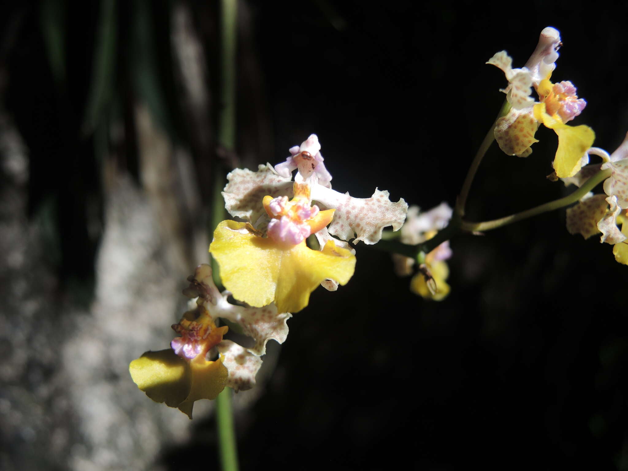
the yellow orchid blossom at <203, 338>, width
Something like 1.9 cm.
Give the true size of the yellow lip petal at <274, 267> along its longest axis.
Best guess, 1.5 cm.
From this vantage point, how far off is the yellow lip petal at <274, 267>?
Its depth is about 6.4 cm.
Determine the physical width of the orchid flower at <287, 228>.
It measures about 2.1 cm.
